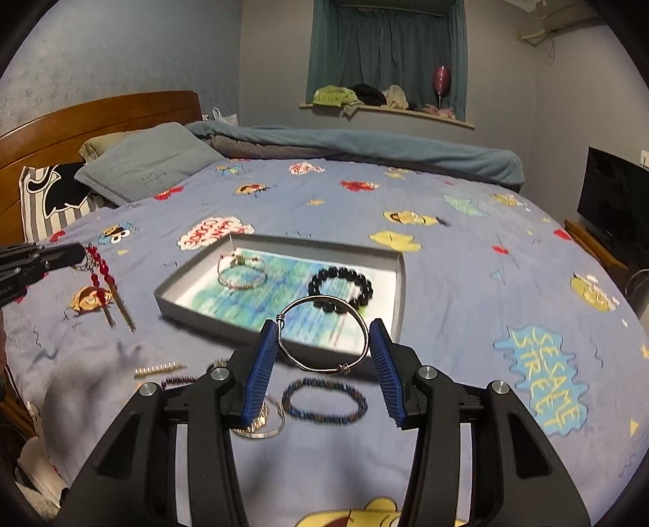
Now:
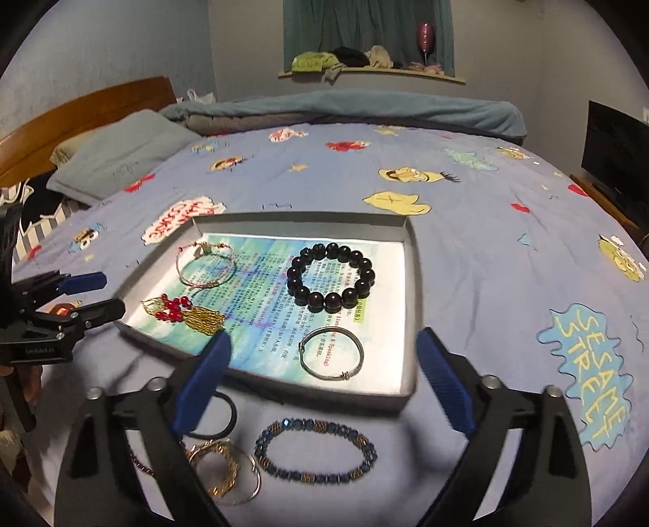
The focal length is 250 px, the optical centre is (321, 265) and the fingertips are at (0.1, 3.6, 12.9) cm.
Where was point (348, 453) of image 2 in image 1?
[347, 403]
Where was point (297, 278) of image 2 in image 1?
[316, 289]
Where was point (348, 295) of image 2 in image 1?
[352, 303]
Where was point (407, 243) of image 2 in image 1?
[398, 271]
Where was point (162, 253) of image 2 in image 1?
[202, 259]
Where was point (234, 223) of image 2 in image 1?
[264, 243]
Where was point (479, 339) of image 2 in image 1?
[445, 342]
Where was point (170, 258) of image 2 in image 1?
[208, 264]
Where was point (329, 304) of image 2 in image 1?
[338, 308]
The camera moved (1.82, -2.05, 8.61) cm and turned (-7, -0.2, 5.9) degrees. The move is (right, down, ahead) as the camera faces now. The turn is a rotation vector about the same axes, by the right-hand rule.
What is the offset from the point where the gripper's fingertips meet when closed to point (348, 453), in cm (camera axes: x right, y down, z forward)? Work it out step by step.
Same point in image 1: (347, 403)
Lens distortion: too large to triangulate
Estimated depth ≈ 11.8 cm
Right of the camera ≈ 1.6 cm
Down from the camera ≈ 11.3 cm
Offset = (right, down, depth) - fingertips = (1.6, 11.3, 11.8) - (0.1, 3.6, 12.9) = (1.5, 7.7, -1.1) cm
Would the fingertips close on that exact spot? no
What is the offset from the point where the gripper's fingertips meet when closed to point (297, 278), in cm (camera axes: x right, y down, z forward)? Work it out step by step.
Same point in image 1: (316, 289)
Lens distortion: small
With the camera's turn undone = (316, 289) rotated by (7, 0.2, -5.9) degrees = (318, 259)
Disparity in x = 318 - 297 = 21 px
Pixels from centre = 318 - 321 = -3 px
Depth = (focal length · move right - pixels from centre · move ahead) / disparity = (250 · 1.82 - (-3) · 8.61) / 21 = (455 - (-25.83)) / 21 = 480.83 / 21 = 22.9 cm
Right of the camera = (x - centre x) · depth / focal length = (297 - 321) · 22.9 / 250 = -2.2 cm
Down from the camera = (y - centre y) · depth / focal length = (278 - 265) · 22.9 / 250 = 1.2 cm
Offset = (right, down, depth) - fingertips = (-2.2, 1.2, 22.9) - (0.1, 3.6, 12.9) = (-2.3, -2.4, 10.0) cm
Would the fingertips close on that exact spot? no
